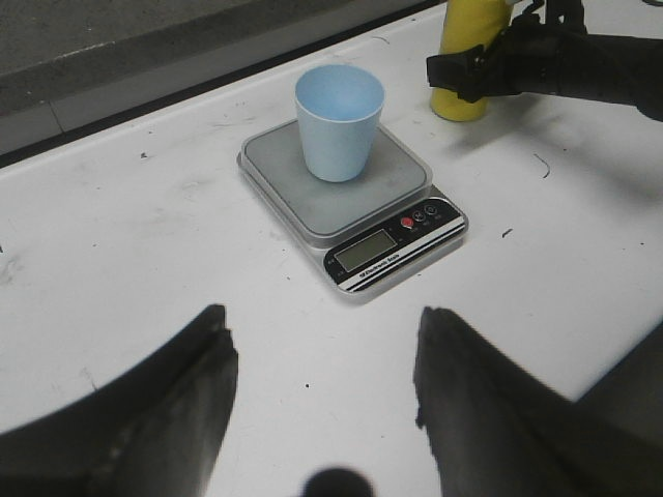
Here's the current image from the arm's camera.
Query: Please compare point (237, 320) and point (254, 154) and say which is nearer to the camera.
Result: Point (237, 320).
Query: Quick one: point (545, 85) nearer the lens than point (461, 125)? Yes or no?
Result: Yes.
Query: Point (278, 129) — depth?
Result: 50.8 cm.
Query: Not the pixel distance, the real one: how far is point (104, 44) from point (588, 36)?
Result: 43.8 cm.
